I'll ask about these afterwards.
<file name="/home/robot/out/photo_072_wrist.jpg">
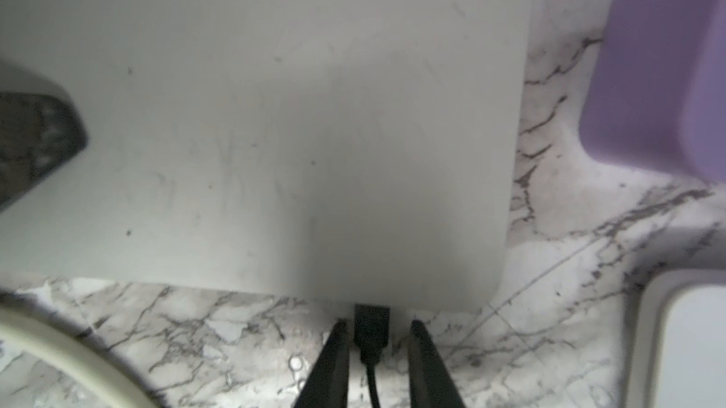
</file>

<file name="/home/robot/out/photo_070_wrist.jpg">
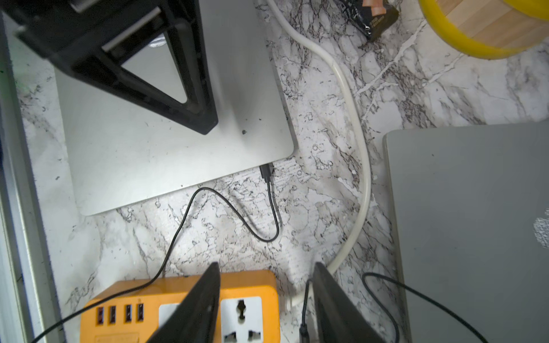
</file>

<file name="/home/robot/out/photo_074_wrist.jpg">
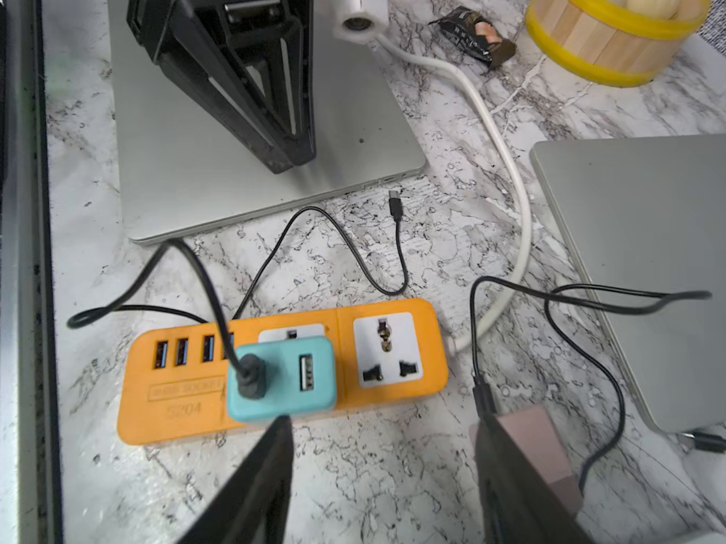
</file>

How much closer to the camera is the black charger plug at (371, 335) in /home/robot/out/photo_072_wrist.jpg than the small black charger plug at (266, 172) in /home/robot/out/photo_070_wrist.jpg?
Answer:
9.9cm
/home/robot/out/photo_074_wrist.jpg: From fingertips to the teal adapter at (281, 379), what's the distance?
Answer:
5.7cm
